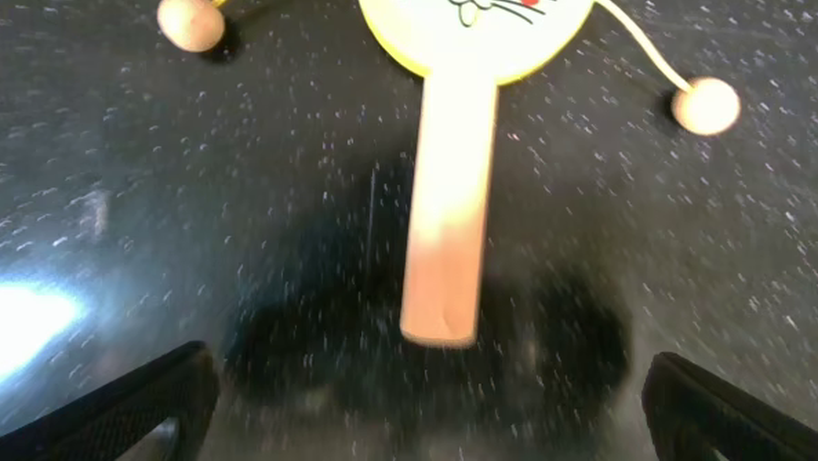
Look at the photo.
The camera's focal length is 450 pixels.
Question: Lining up with the cat rattle — what's the left/right and up/down move for the gripper? (in millimeters) Roughly is fine. Answer in JSON. Count right and up as positive.
Answer: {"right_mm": 8, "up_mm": 65}

Question: how far in front of the tool tip is the cat rattle, along the approach
(in millimeters) Roughly is fine. Answer in JSON.
Answer: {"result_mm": 27}

